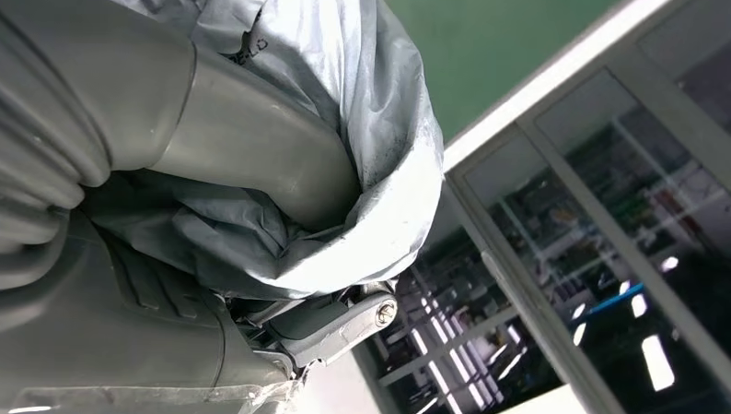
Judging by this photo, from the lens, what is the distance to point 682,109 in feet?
7.912

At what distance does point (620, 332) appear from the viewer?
2.472 meters

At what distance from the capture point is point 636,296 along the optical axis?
245.1cm

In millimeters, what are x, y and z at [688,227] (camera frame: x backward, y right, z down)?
(-2370, 1908, 120)

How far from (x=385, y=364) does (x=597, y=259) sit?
1753 millimetres

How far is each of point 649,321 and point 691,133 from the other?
1.149 m

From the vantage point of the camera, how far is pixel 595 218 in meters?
2.581

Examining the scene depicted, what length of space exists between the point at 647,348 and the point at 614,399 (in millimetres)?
380

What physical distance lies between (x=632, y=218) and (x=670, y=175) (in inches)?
12.84

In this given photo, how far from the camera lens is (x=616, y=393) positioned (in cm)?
245.5

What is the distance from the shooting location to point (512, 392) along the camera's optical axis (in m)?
2.722

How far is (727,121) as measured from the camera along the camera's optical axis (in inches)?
90.89

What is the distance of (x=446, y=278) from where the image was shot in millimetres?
3027

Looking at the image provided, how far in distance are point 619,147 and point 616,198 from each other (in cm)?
33.2

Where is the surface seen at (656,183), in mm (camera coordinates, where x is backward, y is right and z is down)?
(-2457, 1786, -141)

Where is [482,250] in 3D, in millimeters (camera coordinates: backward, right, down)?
(-2858, 839, 310)

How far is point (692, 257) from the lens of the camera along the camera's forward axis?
2.346 metres

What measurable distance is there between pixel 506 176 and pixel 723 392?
5.592ft
